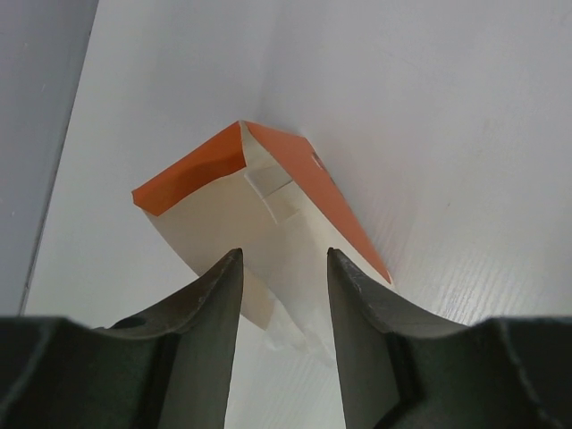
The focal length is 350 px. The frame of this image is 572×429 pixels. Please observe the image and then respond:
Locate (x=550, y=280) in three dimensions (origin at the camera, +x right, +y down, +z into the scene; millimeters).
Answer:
(176, 42, 232)

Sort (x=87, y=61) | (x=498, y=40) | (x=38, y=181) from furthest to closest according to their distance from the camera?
(x=38, y=181) → (x=87, y=61) → (x=498, y=40)

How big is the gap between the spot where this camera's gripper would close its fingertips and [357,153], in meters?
0.125

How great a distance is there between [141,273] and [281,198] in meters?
0.134

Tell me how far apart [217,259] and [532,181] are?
8.26 inches

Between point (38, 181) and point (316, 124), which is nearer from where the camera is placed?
point (316, 124)

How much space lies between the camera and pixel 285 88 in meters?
0.249

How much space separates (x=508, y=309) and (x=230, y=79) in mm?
256

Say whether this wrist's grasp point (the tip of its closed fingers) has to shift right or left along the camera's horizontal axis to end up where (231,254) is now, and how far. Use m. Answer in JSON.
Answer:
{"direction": "left", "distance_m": 0.021}

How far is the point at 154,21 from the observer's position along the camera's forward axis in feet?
0.854

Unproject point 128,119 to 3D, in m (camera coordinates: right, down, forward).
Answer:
(-0.126, -0.077, 0.272)

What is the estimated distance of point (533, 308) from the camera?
23.6cm

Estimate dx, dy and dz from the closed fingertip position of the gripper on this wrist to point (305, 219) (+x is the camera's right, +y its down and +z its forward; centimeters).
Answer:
(1.3, -1.6, 10.2)

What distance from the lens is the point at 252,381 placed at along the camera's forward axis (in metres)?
0.278

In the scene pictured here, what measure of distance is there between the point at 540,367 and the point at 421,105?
0.758ft

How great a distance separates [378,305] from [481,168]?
0.187 meters

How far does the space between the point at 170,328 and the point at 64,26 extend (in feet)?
1.041

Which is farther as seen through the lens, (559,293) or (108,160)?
(108,160)

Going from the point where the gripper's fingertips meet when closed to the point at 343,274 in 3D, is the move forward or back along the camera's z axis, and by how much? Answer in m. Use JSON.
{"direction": "back", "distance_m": 0.035}

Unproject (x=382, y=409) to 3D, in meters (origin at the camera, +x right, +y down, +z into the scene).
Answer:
(0.019, 0.040, 0.072)

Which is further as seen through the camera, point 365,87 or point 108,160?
point 108,160

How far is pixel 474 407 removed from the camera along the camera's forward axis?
4.1 cm

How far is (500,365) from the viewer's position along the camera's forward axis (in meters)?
0.035

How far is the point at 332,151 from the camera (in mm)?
248

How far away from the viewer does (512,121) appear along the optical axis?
226 millimetres

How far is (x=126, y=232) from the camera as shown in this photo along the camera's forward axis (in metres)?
0.283

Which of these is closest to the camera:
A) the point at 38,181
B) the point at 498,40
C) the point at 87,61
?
the point at 498,40
